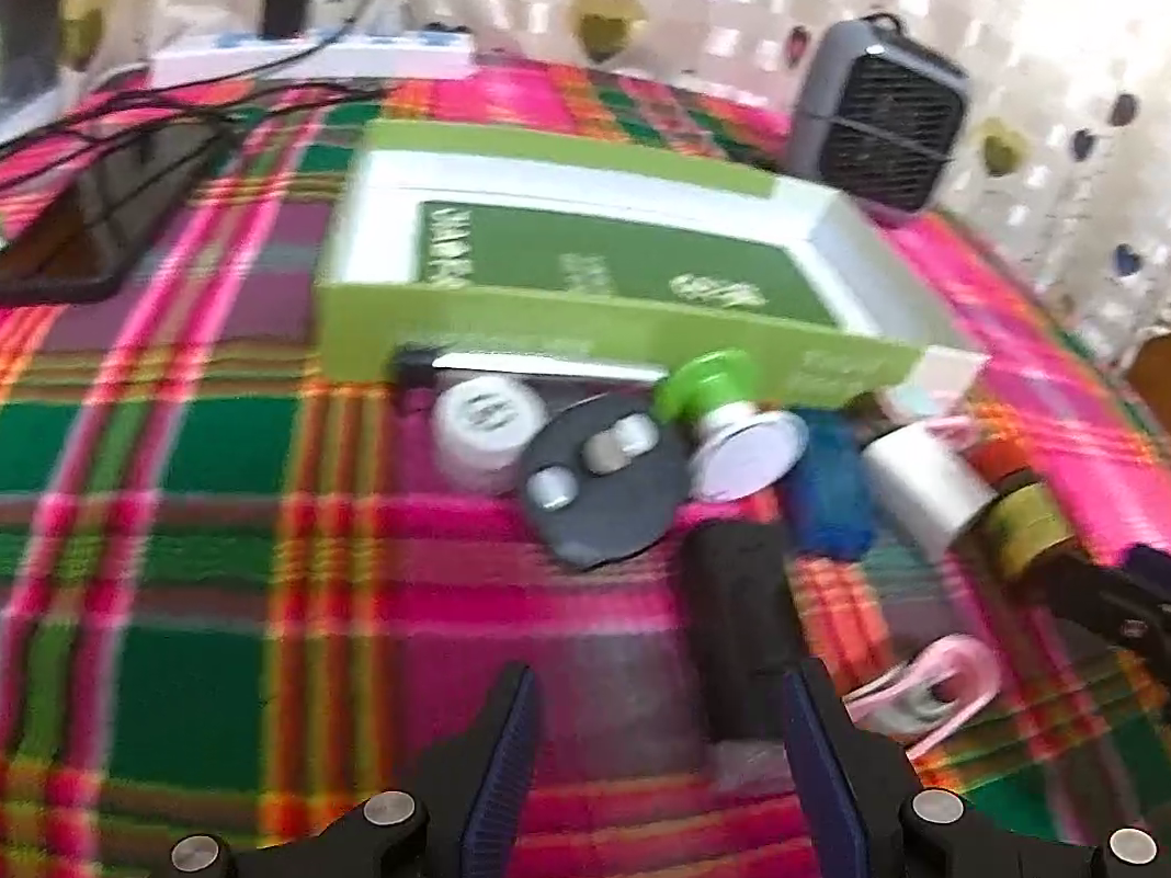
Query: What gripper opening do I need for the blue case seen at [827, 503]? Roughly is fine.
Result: 3 cm
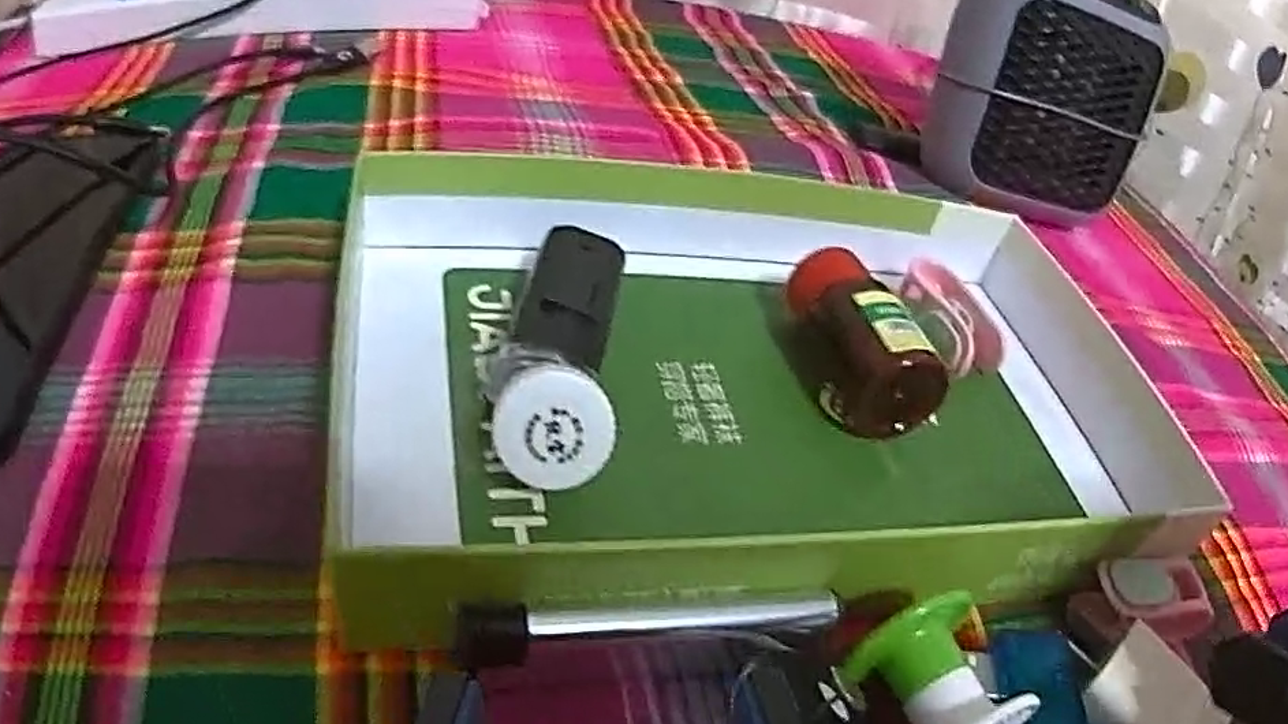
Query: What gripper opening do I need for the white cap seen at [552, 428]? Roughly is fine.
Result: 3 cm
